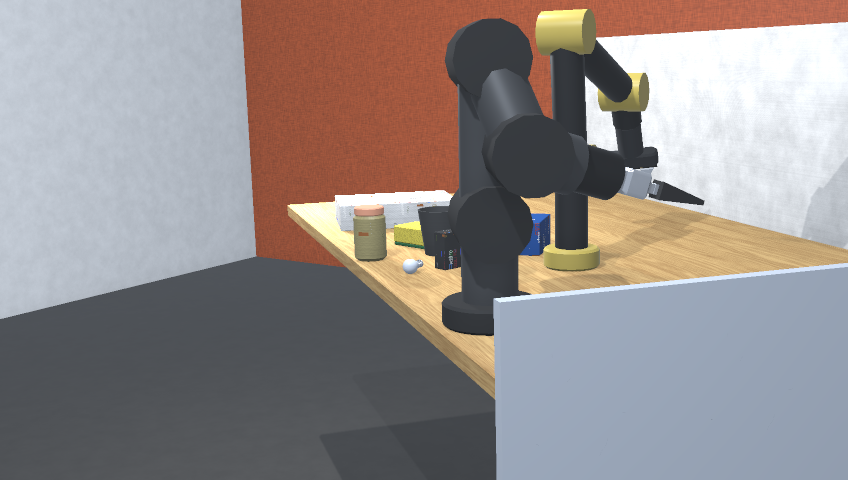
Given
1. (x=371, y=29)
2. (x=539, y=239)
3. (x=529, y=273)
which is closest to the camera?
(x=529, y=273)

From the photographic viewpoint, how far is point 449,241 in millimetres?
1784

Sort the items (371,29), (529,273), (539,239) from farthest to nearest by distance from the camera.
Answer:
(371,29)
(539,239)
(529,273)

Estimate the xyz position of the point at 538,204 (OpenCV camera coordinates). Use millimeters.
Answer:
(288, -89, 2538)

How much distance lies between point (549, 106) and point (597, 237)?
2581 millimetres

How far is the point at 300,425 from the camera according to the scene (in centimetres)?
309.2

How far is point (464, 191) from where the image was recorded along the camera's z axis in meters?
1.371

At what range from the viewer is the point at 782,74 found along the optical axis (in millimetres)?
2004

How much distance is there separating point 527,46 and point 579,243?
0.536 metres

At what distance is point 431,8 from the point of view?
15.896 feet

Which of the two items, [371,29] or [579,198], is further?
[371,29]

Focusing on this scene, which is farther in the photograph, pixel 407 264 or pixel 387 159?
pixel 387 159

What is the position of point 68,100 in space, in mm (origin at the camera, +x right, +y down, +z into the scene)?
(-1665, -653, 4729)

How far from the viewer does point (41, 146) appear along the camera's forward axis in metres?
4.633

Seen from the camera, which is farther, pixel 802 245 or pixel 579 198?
pixel 802 245

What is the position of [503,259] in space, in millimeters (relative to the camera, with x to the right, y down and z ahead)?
(106, 26, 1351)

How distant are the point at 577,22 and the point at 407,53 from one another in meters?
3.382

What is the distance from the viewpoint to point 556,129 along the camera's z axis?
1244 mm

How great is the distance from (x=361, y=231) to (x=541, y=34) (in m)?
0.490

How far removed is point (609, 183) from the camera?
1.322 m

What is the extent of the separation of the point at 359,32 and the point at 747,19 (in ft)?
6.470

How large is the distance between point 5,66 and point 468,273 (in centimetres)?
370.5

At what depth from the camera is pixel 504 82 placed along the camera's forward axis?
1.299 meters
